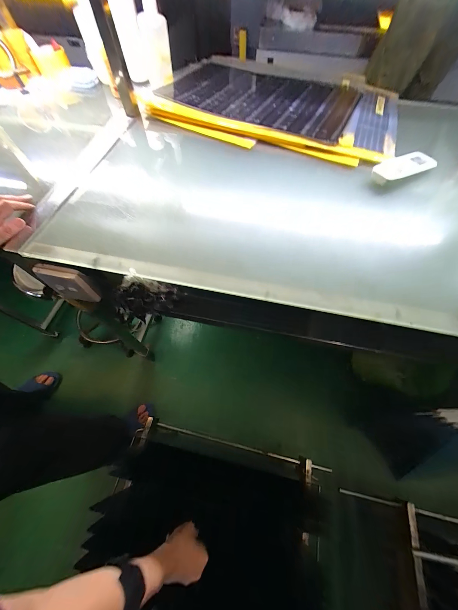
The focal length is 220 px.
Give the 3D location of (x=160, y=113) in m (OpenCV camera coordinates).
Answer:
(-0.193, -0.545, 0.623)

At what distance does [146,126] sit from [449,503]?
1780 mm

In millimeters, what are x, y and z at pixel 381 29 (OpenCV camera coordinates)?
(765, -1382, 1100)

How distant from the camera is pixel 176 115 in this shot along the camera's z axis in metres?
0.607

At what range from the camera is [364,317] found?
321mm

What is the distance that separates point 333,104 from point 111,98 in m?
0.753

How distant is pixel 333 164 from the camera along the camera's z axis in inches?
20.67

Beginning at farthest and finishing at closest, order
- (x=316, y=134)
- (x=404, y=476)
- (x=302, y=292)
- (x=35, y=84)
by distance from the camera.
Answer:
(x=404, y=476), (x=35, y=84), (x=316, y=134), (x=302, y=292)

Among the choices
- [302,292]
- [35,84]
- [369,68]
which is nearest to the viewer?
[302,292]

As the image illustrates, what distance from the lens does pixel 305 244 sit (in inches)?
37.50

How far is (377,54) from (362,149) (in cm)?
98.3

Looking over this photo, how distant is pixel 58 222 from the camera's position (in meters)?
0.421

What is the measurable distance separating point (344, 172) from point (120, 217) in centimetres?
53.9

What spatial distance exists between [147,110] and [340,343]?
827mm

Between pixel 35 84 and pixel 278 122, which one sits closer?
pixel 278 122

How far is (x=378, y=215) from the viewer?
694mm

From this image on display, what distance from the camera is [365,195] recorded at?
0.626 meters

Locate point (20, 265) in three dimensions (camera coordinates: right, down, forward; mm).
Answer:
(-407, -78, 428)

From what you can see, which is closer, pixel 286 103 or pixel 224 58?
pixel 286 103

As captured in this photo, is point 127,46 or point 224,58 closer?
point 127,46

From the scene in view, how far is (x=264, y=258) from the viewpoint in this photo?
1103 millimetres

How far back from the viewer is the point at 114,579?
28.9 centimetres

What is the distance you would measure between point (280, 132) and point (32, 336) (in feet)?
4.419
